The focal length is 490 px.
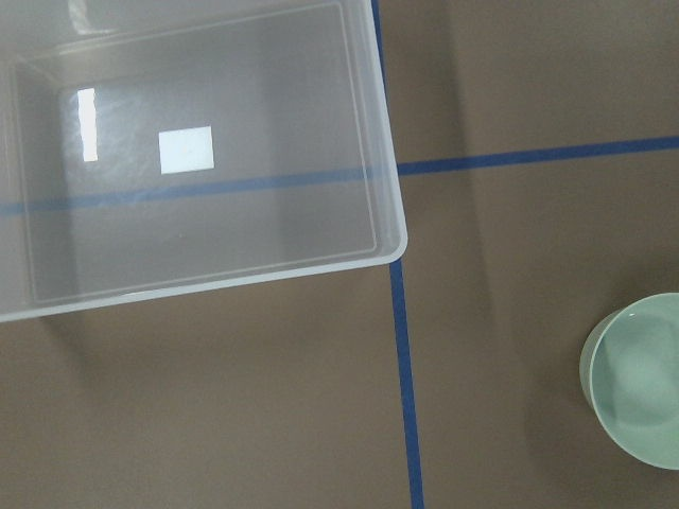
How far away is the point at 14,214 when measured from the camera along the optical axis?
401mm

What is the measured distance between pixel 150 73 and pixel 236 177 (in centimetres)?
11.7

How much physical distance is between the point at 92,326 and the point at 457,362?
29.7cm

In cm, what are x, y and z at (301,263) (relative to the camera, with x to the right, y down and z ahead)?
(-3.1, 0.5, 40.0)

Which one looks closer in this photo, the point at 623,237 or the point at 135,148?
the point at 623,237

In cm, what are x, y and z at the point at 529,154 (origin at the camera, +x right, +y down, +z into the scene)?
(15.2, -8.3, 39.5)

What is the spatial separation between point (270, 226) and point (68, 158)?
0.180m

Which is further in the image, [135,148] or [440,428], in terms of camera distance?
[135,148]

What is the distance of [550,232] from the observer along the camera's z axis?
39.0 cm

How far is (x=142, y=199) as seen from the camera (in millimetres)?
409

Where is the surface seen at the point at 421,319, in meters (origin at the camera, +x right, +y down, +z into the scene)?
(0.065, 0.049, 0.392)

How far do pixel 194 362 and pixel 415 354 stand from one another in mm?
178

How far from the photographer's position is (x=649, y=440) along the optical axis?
366 millimetres

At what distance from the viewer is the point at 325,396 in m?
0.392

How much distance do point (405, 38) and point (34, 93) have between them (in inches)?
12.52

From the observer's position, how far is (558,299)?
1.268 ft

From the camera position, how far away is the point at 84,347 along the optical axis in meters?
0.405

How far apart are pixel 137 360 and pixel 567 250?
1.166 ft

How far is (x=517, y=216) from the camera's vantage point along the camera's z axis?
39.2 cm

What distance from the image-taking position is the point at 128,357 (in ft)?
1.321
